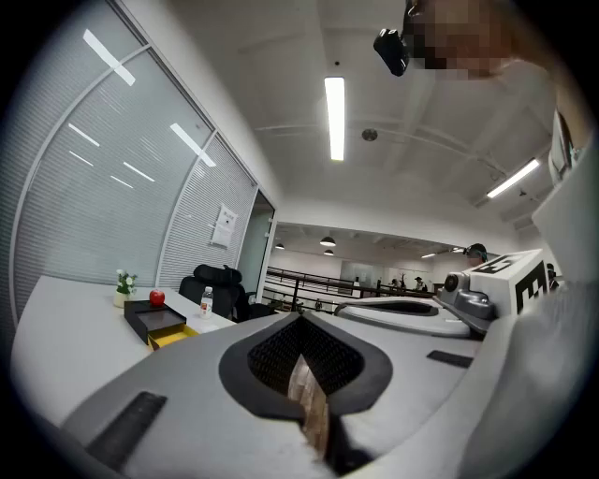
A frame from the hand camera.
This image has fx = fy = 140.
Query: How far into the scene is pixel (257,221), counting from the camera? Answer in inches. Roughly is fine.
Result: about 122 inches
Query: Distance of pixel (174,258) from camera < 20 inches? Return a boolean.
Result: false
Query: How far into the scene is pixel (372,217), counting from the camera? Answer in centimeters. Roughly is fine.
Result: about 277 centimeters
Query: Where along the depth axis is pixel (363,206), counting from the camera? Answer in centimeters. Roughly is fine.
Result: about 286 centimeters
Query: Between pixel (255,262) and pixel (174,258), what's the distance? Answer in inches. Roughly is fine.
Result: about 74 inches
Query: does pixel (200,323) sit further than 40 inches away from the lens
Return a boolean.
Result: false
